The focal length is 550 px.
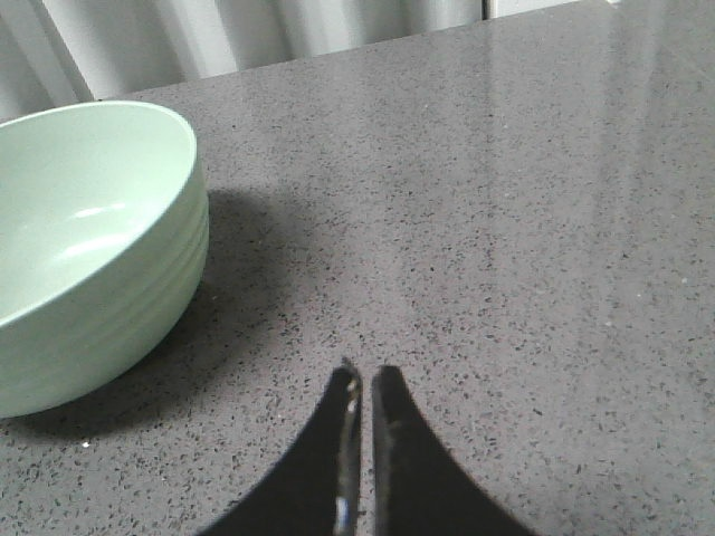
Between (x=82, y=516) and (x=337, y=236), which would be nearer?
(x=82, y=516)

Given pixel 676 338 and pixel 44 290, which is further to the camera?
pixel 44 290

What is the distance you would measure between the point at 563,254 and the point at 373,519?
0.571 feet

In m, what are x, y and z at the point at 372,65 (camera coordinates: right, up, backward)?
(0.011, 0.188, -0.539)

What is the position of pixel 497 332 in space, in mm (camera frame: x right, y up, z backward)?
(67, -38, -272)

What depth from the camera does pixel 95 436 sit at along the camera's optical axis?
0.872 ft

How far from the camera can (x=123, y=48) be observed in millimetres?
580

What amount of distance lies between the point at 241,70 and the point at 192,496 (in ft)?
1.547

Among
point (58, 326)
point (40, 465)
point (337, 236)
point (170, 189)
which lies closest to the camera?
point (58, 326)

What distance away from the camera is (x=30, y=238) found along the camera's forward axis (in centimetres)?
34.3

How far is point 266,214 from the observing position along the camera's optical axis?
38.2 cm

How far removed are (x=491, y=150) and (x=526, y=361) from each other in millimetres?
186

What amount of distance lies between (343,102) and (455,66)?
109 mm

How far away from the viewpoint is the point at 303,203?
1.262 ft

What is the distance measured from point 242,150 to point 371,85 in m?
0.138

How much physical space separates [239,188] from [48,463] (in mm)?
222

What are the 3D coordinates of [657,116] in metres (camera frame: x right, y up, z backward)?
(0.207, 0.098, -0.387)

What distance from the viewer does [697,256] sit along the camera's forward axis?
0.286 metres

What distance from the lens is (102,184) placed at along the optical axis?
0.345 m

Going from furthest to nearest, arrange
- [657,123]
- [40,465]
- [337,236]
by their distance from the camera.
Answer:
1. [657,123]
2. [337,236]
3. [40,465]

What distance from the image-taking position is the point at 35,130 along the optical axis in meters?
0.328

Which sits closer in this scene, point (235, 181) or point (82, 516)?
point (82, 516)

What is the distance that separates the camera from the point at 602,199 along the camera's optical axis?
1.090ft
